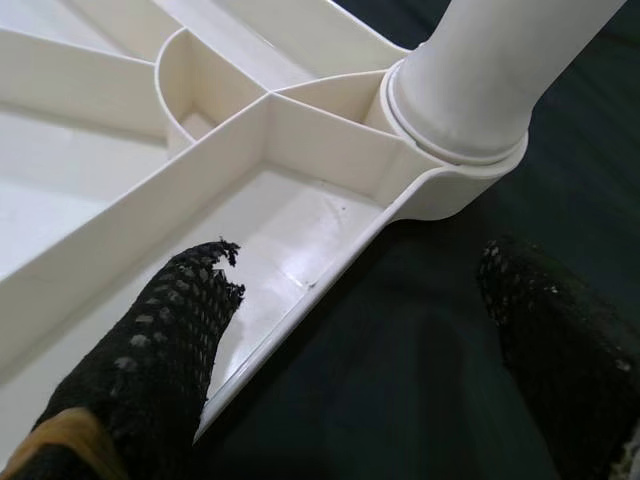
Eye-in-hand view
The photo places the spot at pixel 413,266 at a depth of 147 millimeters.
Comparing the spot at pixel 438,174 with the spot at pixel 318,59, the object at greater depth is the spot at pixel 318,59.
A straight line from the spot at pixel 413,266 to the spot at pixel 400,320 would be 22 millimeters long.
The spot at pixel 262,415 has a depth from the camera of 110 millimeters.
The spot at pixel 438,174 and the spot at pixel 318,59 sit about 94 millimeters from each other.
